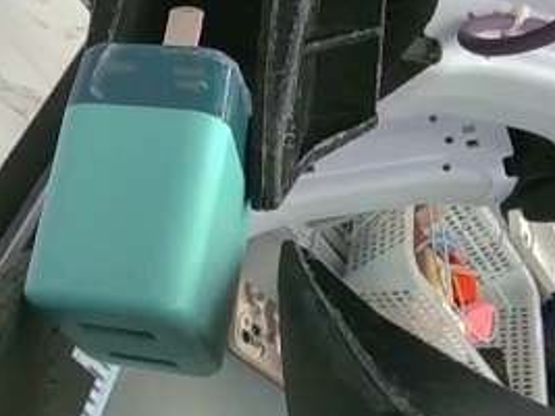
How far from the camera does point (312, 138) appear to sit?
7.24 inches

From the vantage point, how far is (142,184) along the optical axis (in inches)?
4.59

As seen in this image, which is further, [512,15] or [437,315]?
[437,315]

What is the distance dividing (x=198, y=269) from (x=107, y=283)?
0.51 inches

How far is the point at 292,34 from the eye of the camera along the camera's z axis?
0.150 m

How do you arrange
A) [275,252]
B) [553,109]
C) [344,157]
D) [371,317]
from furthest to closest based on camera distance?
[275,252] → [344,157] → [553,109] → [371,317]

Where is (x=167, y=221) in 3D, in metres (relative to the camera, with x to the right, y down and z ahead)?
(-0.016, 0.002, 0.114)

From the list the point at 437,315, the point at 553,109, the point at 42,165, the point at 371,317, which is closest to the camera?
the point at 371,317

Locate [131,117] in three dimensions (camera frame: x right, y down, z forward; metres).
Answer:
(-0.022, -0.014, 0.120)

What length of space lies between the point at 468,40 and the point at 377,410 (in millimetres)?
327

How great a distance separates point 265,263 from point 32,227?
11.20 inches

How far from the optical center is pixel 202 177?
117mm

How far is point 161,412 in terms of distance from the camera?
64.3 centimetres

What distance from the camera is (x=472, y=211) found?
1157 mm

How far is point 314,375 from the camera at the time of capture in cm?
10.9

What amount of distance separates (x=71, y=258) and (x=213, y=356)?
0.100 feet

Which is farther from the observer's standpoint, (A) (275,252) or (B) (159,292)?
(A) (275,252)

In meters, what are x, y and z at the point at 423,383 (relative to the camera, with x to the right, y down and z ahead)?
(0.015, 0.018, 0.088)

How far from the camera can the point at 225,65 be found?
12.4cm

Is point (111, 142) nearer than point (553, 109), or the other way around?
point (111, 142)

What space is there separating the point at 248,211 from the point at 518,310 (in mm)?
1148

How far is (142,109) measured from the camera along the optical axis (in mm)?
121
